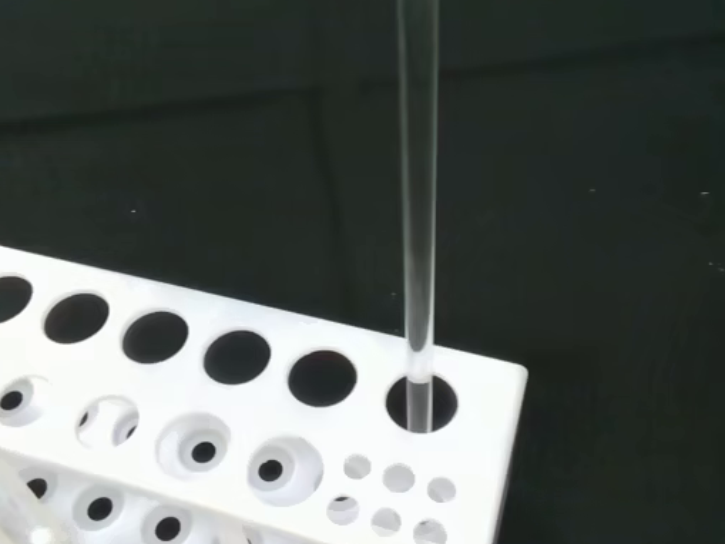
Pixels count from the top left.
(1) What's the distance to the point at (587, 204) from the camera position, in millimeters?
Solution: 424
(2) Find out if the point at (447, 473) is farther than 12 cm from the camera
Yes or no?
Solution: Yes
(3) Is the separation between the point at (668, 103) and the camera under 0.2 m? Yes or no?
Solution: No
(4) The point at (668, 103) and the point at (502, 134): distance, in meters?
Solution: 0.091
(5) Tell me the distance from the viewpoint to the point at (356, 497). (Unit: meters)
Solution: 0.242
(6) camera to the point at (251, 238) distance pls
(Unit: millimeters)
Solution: 419
